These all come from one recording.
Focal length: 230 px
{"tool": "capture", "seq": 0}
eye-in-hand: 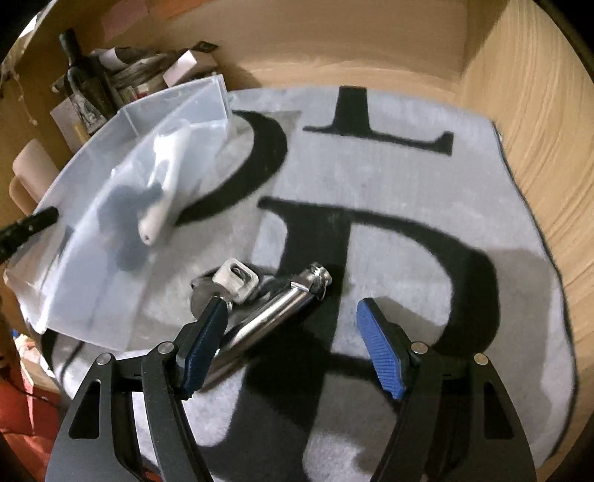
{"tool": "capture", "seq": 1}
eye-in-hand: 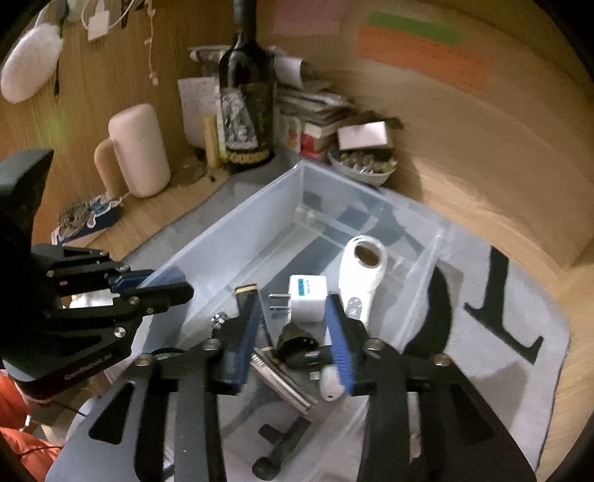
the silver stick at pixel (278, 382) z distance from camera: 5.8 inches
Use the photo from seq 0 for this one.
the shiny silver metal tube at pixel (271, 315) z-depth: 4.4 inches
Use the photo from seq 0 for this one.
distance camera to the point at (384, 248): 5.4 inches
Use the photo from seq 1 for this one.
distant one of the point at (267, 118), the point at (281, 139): the point at (281, 139)
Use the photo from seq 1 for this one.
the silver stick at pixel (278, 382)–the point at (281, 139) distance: 12.8 inches
